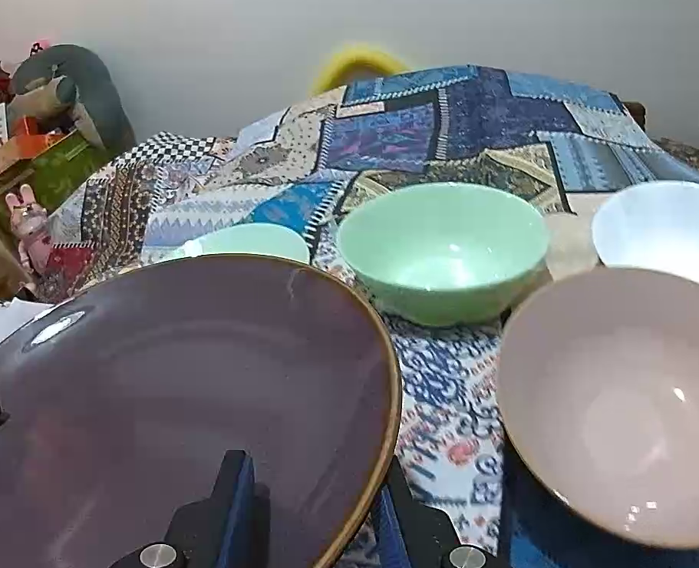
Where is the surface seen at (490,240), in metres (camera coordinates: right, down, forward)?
(0.107, -0.035, 0.351)

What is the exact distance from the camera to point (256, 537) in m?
0.105

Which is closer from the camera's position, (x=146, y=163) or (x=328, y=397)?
(x=328, y=397)

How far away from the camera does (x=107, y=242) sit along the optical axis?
954 millimetres

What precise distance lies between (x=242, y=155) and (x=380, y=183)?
42.4 cm

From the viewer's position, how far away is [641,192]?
12.62 inches

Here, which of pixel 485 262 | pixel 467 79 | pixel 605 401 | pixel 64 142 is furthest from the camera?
pixel 64 142

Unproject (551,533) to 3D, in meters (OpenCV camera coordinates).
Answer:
(0.093, 0.106, 0.175)

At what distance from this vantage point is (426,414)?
242 millimetres

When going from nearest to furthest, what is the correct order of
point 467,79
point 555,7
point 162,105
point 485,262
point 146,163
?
point 485,262, point 467,79, point 146,163, point 555,7, point 162,105

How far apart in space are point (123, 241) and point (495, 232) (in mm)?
853

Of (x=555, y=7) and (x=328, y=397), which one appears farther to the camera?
(x=555, y=7)

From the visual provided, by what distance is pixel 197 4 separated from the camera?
54.50 inches

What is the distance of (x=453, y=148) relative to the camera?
63.0cm

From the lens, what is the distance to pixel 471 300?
272 millimetres

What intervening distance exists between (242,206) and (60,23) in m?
1.552

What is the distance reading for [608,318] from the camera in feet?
0.759

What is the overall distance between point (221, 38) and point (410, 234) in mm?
1449

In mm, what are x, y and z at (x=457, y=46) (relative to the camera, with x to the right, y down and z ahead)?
(361, -783, 1389)

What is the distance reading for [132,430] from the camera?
0.149 meters

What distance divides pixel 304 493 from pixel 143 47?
1.831m

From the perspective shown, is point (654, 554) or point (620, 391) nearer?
point (654, 554)

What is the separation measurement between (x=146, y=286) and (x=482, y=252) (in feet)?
0.817
